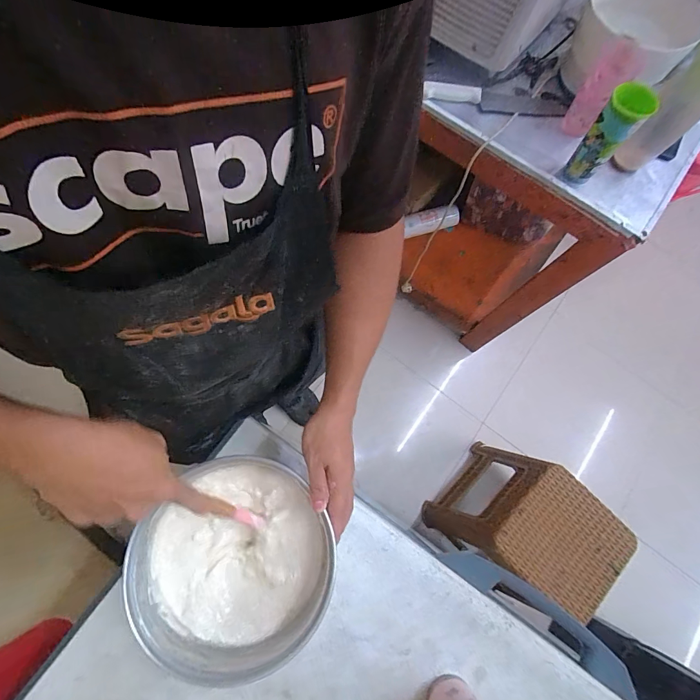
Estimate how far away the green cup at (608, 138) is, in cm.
71.5
